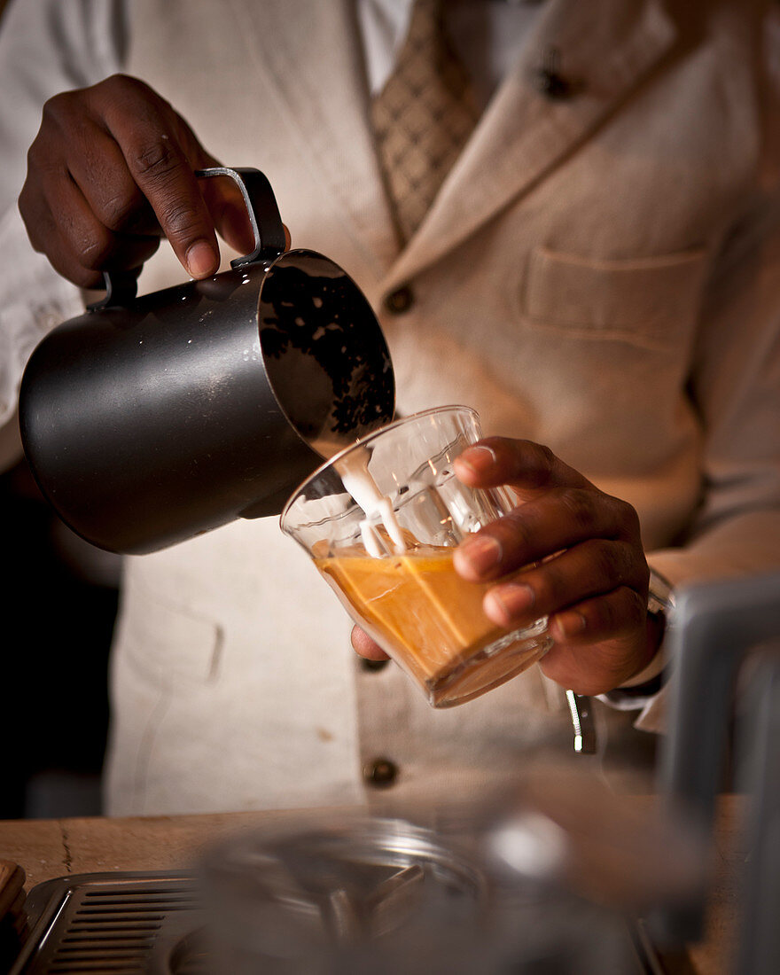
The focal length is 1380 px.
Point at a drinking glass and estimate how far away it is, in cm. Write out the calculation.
Position in the image: (412, 552)
Opposite edges: (362, 438), (477, 695)
Span in the image = √((477 − 362)² + (695 − 438)²) = 282 px
Physical span ≈ 8.4 cm
Distance from the camera = focal length × physical span / span in the image = 1380 × 8.4 / 282 = 41.1 cm
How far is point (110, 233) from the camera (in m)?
0.476
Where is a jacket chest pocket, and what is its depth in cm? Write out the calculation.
Position in the image: (616, 296)
Opposite edges: (523, 292), (700, 300)
Span in the image = √((700 − 523)² + (300 − 292)²) = 177 px
Physical span ≈ 8.1 cm
Distance from the camera = focal length × physical span / span in the image = 1380 × 8.1 / 177 = 63.2 cm
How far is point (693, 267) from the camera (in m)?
0.641
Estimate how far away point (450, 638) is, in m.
0.410
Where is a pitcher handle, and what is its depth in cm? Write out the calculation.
Position in the image: (259, 224)
Opposite edges: (87, 308), (274, 198)
Span in the image = √((274 − 87)² + (308 − 198)²) = 217 px
Physical span ≈ 7.1 cm
Distance from the camera = focal length × physical span / span in the image = 1380 × 7.1 / 217 = 45.2 cm
